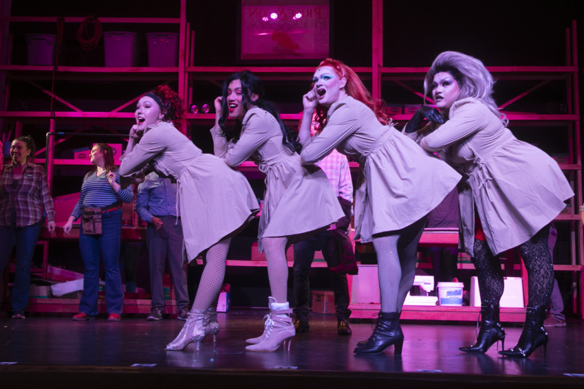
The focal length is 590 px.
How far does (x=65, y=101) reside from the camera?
6.41 m

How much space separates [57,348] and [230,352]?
70 cm

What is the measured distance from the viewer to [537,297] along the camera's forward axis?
231 cm

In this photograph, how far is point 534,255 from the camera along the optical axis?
2.34 meters

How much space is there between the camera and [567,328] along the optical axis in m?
4.28

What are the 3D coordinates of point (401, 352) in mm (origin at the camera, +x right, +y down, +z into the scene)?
(442, 640, 2400)

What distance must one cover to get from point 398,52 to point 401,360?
499 centimetres

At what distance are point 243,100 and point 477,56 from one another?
4.45 meters

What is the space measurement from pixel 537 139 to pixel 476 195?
14.9ft

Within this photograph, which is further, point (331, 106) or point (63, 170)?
point (63, 170)

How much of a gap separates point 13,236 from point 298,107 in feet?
10.5

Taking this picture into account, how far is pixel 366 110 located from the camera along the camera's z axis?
2474 millimetres

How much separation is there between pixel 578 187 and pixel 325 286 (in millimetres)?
2800

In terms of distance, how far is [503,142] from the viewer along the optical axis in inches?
95.9

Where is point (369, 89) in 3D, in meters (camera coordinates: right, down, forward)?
(0.83, -1.13, 6.34)

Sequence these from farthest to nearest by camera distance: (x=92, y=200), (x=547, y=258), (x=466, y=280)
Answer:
(x=466, y=280) > (x=92, y=200) > (x=547, y=258)

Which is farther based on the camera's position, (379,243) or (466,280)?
(466,280)

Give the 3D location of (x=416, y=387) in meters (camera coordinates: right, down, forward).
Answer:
(0.36, 0.56, 1.72)

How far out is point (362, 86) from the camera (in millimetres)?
2688

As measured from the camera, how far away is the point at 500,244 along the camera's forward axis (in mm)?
2337

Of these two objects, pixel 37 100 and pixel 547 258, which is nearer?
pixel 547 258

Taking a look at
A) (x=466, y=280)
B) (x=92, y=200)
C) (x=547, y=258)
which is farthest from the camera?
(x=466, y=280)

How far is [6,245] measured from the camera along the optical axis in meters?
4.62
